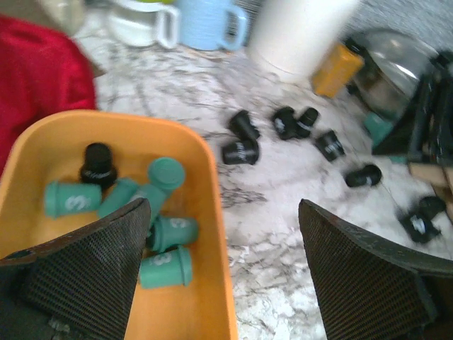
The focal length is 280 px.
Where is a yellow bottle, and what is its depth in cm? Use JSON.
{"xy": [343, 63], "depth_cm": 44.4}
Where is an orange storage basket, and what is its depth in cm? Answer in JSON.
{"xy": [195, 312], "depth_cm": 24.4}
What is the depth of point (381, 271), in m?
0.069
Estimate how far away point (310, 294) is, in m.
0.294
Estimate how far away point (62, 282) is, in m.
0.072
